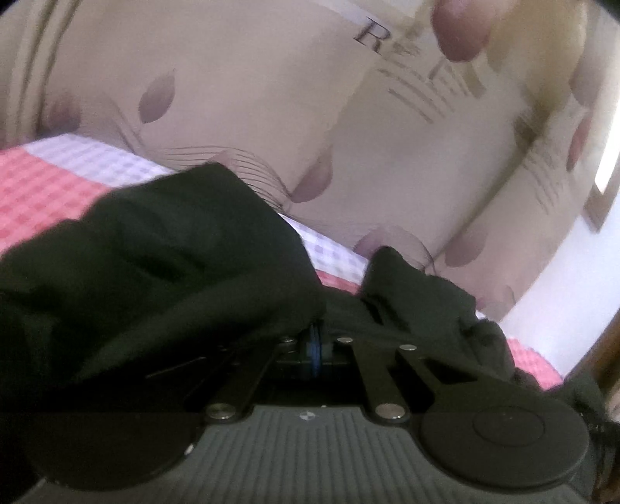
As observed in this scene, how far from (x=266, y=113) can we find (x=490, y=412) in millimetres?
366

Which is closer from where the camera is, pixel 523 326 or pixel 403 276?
pixel 403 276

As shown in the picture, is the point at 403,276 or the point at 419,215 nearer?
the point at 403,276

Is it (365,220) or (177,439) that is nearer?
(177,439)

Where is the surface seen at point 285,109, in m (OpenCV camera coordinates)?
(-0.027, -0.187, 0.325)

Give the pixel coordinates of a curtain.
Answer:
(232, 97)

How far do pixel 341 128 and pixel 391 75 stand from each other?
0.298ft

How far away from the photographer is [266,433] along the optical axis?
0.172 ft

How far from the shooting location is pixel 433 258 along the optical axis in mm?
427

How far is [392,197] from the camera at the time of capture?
1.195 ft

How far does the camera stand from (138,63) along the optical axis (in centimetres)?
27.3

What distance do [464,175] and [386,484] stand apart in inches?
16.03

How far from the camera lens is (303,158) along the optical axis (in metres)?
0.353

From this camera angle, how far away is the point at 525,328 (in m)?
0.522

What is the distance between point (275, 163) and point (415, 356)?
323mm

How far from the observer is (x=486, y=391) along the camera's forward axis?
0.060 metres

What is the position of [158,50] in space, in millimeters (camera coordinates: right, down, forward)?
(-197, -278, 269)

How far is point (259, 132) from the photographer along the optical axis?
340mm
